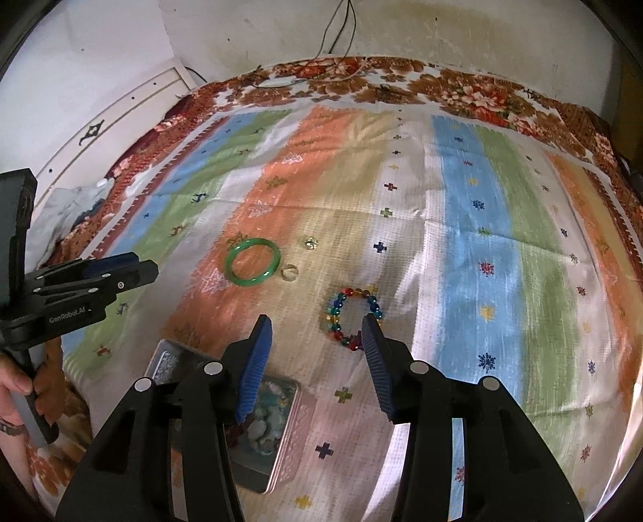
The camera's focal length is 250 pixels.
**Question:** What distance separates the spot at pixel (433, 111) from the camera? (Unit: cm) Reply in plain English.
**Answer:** The spot at pixel (433, 111) sits 51.3 centimetres from the camera.

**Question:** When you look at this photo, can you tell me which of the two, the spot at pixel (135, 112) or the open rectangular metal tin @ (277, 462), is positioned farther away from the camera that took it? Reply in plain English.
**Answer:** Of the spot at pixel (135, 112) and the open rectangular metal tin @ (277, 462), the camera is farther from the spot at pixel (135, 112).

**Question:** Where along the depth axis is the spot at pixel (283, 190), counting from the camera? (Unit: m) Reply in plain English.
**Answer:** Relative to the camera, the spot at pixel (283, 190) sits at a depth of 0.388 metres.

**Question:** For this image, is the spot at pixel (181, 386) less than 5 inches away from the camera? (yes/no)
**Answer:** Yes.

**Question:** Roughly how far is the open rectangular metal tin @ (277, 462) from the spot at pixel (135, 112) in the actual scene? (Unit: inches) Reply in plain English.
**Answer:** A straight line from the open rectangular metal tin @ (277, 462) to the spot at pixel (135, 112) would be 49.3 inches long.

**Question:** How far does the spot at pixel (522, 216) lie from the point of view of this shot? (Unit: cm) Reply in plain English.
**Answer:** In camera coordinates, the spot at pixel (522, 216) has a depth of 29.1 centimetres.

